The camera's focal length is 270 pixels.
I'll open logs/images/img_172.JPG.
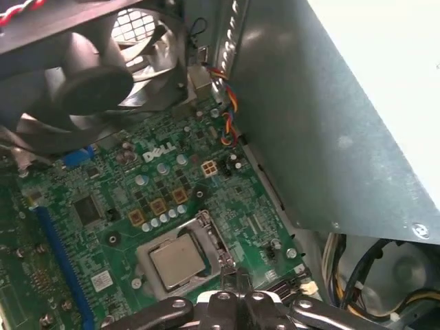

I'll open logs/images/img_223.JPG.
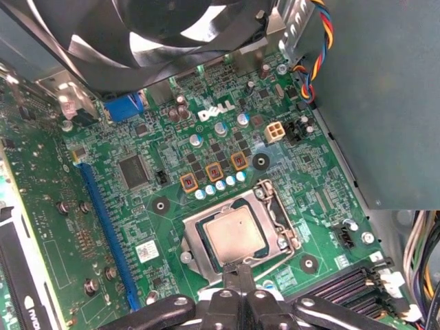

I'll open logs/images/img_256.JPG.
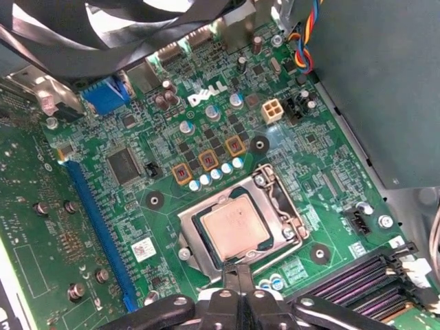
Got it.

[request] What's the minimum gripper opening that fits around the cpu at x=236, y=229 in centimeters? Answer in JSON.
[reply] {"estimate_cm": 3.2}
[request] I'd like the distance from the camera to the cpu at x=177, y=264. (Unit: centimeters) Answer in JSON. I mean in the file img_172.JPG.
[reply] {"estimate_cm": 20.5}
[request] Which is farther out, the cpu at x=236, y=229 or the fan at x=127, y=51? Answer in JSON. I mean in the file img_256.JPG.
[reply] {"estimate": "cpu"}
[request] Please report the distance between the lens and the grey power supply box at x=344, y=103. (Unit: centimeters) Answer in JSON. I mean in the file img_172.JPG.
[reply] {"estimate_cm": 10.6}
